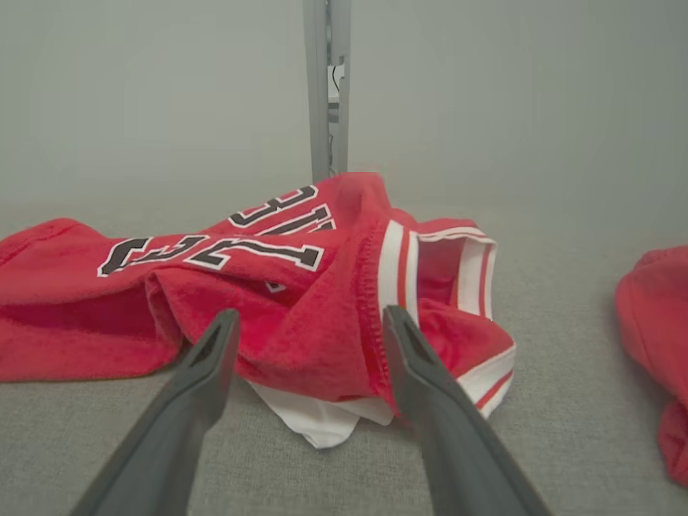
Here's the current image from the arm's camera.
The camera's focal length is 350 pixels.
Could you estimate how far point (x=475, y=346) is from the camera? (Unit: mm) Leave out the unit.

188

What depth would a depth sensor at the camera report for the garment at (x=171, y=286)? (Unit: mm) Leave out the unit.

162

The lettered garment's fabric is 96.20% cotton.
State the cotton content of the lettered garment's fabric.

96.20%

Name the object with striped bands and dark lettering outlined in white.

A piece of clothing

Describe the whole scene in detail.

A crumpled red garment with white-edged dark lettering and striped bands lies on a flat grey surface, with some white fabric showing beneath it. Two dark gripper fingers reach in from the bottom, and more red fabric is partly visible at the right edge. Behind is a plain pale grey backdrop with a vertical metal post near the middle.

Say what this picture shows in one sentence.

A robot gripper is positioned in front of a crumpled red garment on a grey surface, with more red fabric off to the right.

